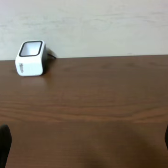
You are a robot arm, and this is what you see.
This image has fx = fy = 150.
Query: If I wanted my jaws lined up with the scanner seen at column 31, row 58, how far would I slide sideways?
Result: left 172 millimetres
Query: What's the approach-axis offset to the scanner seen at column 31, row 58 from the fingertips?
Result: around 387 millimetres
